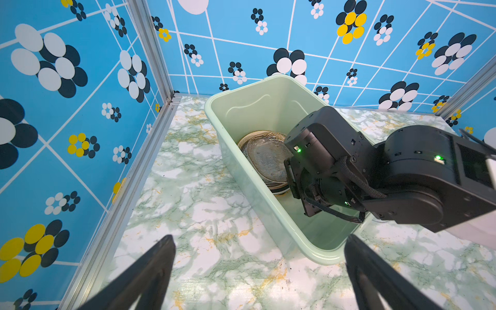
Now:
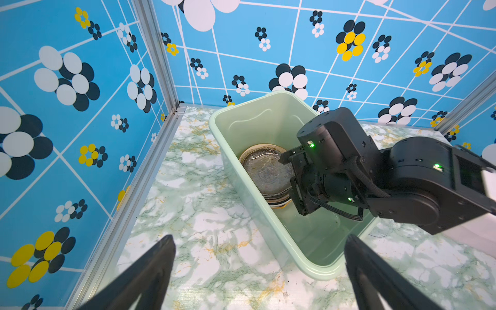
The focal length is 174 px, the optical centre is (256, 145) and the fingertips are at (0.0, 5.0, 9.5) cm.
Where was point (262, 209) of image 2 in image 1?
[263, 195]
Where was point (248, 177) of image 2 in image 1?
[248, 162]
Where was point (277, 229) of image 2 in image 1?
[279, 215]
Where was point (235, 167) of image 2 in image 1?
[234, 152]
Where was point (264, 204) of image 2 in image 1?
[266, 191]
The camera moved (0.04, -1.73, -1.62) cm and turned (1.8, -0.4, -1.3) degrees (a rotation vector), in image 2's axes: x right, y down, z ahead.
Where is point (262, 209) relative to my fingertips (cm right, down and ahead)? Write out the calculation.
In image 1: (263, 195)
Lens distortion: small
With the camera's turn undone = (263, 195) rotated by (-1.8, 0.4, 1.3) degrees = (263, 201)
Parallax in y = 201 − 209 = -8 px, too small to triangulate
Estimated depth ≈ 27.5 cm
Right of the camera ≈ 1.0 cm
Down from the camera ≈ 9.4 cm
From the fingertips = (right, down, depth) − fingertips = (1.0, 9.4, 27.5) − (0.0, 5.0, 9.5) = (1.0, 4.4, 18.0) cm
Between the fingers? no
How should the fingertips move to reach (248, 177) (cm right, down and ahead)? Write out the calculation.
In image 1: (248, 162)
Lens distortion: small, but non-square pixels can throw off triangulation
Estimated depth ≈ 30.5 cm
Right of the camera ≈ -1.3 cm
Down from the camera ≈ 5.2 cm
From the fingertips = (right, down, depth) − fingertips = (-1.3, 5.2, 30.5) − (0.0, 5.0, 9.5) = (-1.3, 0.2, 21.0) cm
Between the fingers? no
